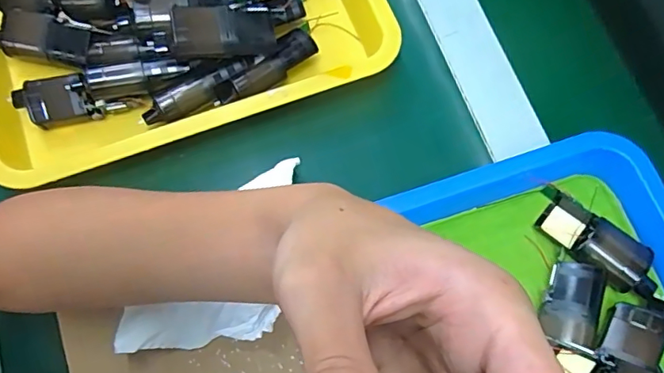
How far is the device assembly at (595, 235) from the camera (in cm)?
35.4
